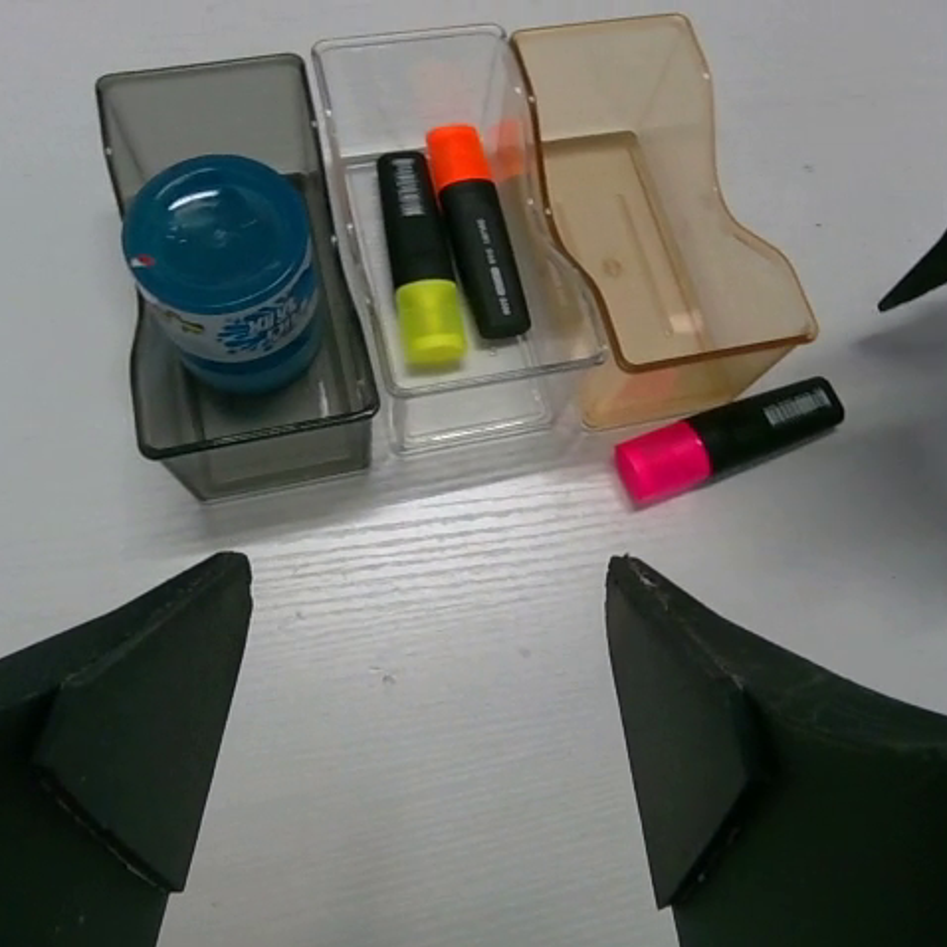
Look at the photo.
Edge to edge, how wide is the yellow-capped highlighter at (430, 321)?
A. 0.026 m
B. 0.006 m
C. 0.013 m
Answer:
A. 0.026 m
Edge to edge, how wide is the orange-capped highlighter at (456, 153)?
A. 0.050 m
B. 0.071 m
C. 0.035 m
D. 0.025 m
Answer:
D. 0.025 m
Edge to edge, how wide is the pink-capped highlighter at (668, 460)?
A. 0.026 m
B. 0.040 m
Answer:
A. 0.026 m
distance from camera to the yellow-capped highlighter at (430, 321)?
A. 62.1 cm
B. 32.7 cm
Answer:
B. 32.7 cm
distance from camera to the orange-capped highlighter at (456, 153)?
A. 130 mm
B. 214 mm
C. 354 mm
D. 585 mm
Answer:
C. 354 mm
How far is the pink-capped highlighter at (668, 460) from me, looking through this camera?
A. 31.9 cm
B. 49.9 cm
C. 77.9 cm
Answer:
A. 31.9 cm
